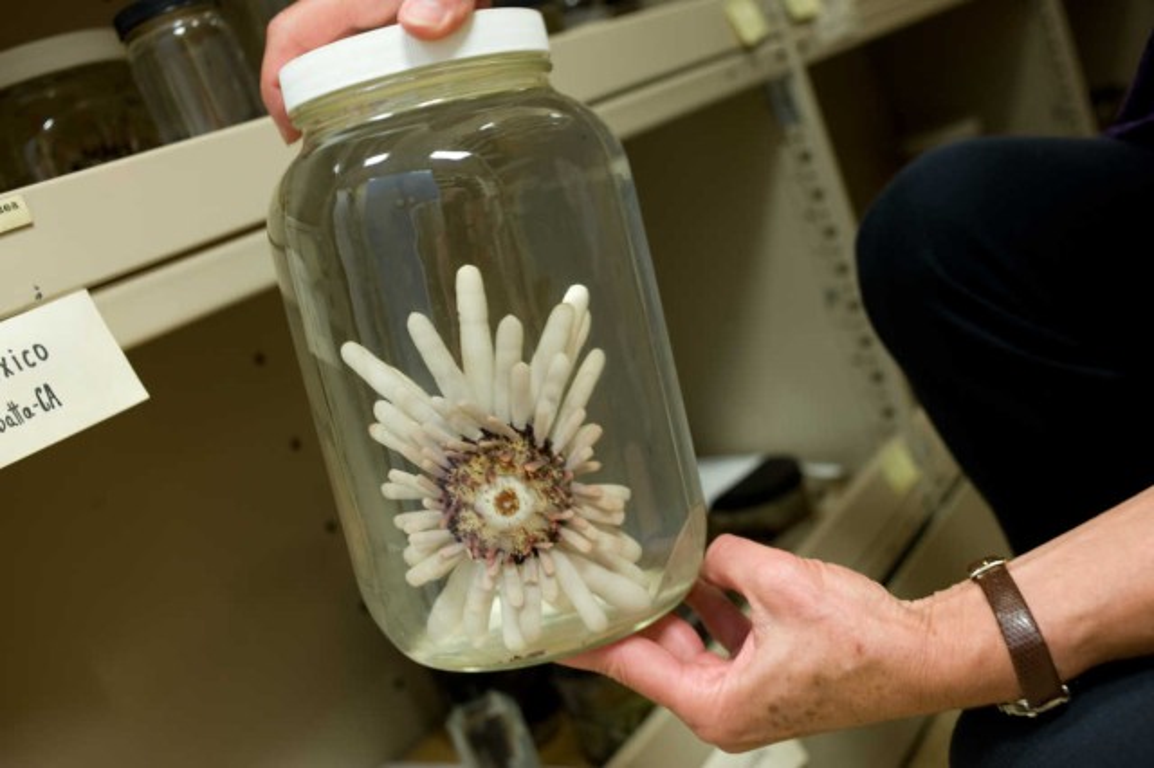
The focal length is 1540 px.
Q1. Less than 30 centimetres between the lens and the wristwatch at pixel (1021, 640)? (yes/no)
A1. No.

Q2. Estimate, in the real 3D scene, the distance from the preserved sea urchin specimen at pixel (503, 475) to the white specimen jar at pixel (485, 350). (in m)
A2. 0.048 metres.

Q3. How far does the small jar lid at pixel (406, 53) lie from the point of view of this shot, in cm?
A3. 57.2 centimetres.

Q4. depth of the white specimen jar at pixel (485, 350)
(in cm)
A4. 58.6 centimetres.

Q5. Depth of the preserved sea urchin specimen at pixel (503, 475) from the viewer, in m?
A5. 0.586 metres.

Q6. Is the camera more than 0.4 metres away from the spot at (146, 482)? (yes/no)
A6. Yes.

